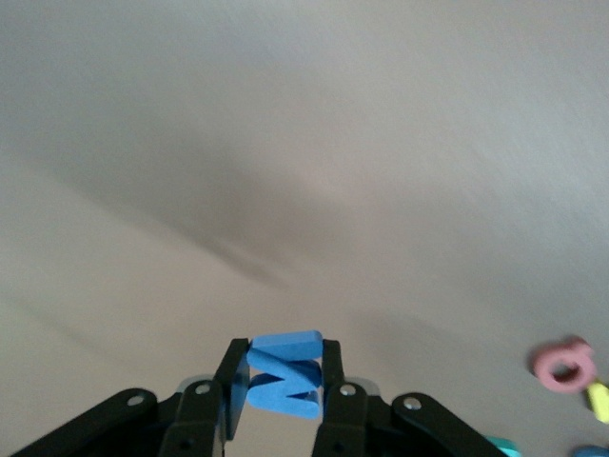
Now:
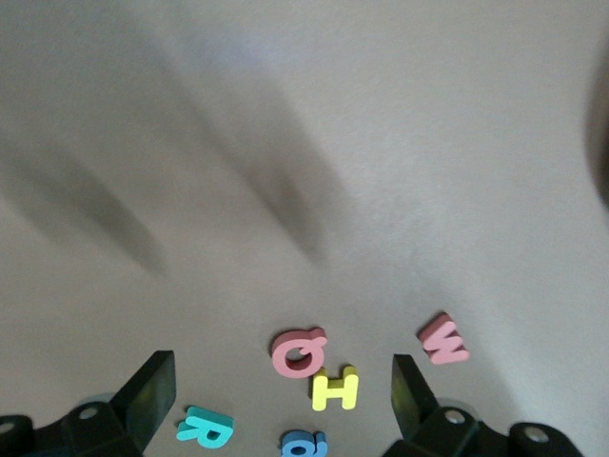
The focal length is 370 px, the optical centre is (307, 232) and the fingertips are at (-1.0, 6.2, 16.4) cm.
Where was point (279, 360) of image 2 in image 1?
[544, 376]
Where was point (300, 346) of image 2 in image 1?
[563, 359]
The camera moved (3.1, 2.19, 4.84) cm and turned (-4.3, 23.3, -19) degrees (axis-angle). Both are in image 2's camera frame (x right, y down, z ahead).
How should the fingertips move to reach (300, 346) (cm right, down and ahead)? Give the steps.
Same point in image 1: (563, 359)
Lens distortion: small
Without the rotation = (563, 359) rotated by (4.3, -23.3, 19) degrees = (341, 354)
Parallax in x = 341 − 300 = 41 px
Pixels from centre = 341 − 307 = 34 px
Depth = (focal length × move right − pixels from centre × move ahead) / parallax = (370 × 3.1 − 34 × 4.84) / 41 = (1147 − 164.56) / 41 = 982.44 / 41 = 24.0 cm
Right of the camera = (x − centre x) × depth / focal length = (300 − 307) × 24.0 / 370 = -0.5 cm
Down from the camera = (y − centre y) × depth / focal length = (346 − 232) × 24.0 / 370 = 7.4 cm
From the fingertips = (right, down, depth) − fingertips = (-0.5, 7.4, 24.0) − (-1.0, 6.2, 16.4) = (0.5, 1.2, 7.6) cm
Between the fingers? no
